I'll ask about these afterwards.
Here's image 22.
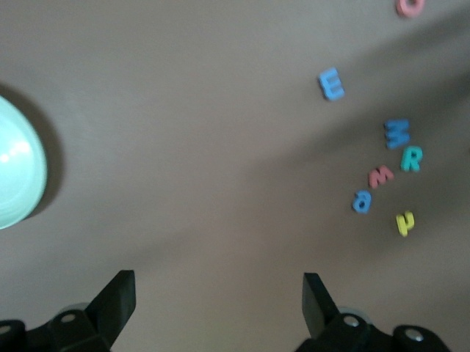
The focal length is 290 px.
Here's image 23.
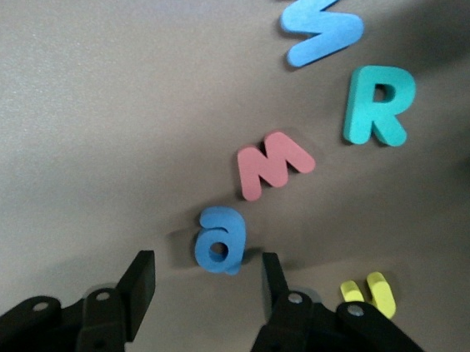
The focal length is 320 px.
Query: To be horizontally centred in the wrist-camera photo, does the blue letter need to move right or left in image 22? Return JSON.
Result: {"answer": "left"}
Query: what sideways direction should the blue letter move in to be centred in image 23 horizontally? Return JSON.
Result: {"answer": "left"}
